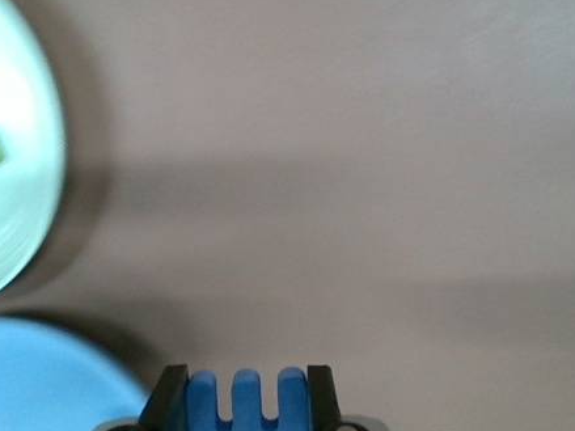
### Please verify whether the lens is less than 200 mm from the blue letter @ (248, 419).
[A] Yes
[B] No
A

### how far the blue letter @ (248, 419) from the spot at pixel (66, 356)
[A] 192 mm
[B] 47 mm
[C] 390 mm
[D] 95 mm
A

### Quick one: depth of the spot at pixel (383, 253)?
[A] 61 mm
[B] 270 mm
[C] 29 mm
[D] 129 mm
B

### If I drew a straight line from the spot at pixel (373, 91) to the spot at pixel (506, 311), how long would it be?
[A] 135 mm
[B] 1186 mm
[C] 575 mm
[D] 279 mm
A

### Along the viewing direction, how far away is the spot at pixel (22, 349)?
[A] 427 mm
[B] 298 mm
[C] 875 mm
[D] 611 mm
B

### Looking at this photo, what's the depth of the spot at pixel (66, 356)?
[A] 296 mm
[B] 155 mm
A

